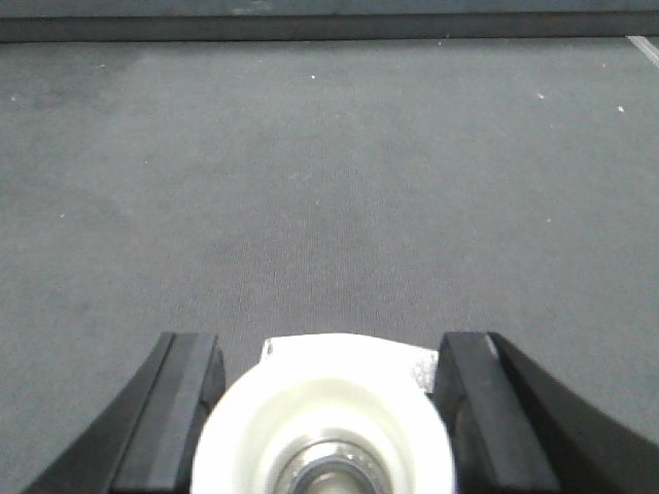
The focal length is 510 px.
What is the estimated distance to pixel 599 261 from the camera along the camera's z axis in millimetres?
475

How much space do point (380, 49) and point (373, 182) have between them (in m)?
0.312

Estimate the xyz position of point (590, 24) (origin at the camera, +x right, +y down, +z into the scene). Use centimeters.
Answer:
(40.6, -32.1, 79.7)

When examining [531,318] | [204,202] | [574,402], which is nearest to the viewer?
[574,402]

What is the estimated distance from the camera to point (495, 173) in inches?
22.18

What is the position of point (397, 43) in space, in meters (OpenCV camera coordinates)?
(0.106, -0.288, 0.788)

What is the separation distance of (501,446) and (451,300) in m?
0.376

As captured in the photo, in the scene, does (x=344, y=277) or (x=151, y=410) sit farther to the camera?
(x=344, y=277)

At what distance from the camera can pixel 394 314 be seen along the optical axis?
0.431 metres

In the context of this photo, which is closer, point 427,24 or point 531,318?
point 531,318

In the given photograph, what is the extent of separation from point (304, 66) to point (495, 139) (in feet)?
0.993

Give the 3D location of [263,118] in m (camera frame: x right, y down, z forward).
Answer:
(-0.084, -0.143, 0.653)

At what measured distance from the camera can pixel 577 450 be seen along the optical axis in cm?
6.9

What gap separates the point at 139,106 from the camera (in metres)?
0.678

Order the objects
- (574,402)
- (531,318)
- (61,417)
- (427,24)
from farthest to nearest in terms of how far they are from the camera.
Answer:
(427,24), (531,318), (61,417), (574,402)

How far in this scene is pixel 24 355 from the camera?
0.404m

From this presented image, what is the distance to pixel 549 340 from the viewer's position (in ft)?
1.346

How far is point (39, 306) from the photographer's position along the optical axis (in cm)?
44.2

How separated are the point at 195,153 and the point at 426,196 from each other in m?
0.275

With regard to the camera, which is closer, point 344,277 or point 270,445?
point 270,445

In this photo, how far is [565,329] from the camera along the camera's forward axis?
16.44 inches

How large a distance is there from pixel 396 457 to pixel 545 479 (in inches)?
1.06

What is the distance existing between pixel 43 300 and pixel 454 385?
44.6cm
